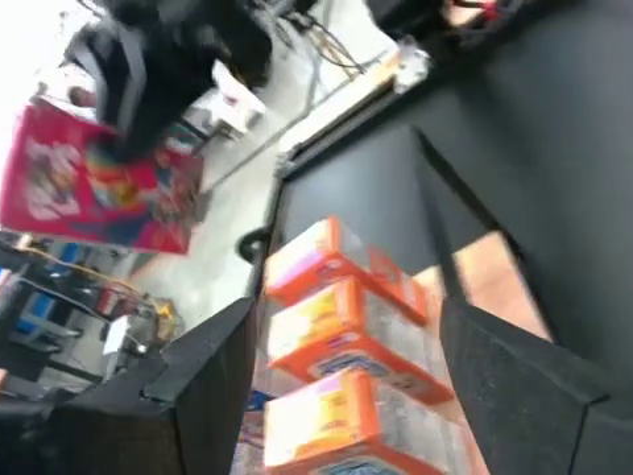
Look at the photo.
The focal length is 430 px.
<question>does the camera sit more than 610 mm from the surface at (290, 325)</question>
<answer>no</answer>
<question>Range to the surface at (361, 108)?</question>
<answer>733 mm</answer>
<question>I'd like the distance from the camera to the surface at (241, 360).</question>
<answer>88 mm</answer>
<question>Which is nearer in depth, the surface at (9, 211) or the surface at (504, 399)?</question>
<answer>the surface at (504, 399)</answer>
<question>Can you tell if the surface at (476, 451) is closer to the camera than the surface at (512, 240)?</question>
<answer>yes</answer>
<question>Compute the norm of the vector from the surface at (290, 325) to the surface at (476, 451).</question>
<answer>153 mm</answer>
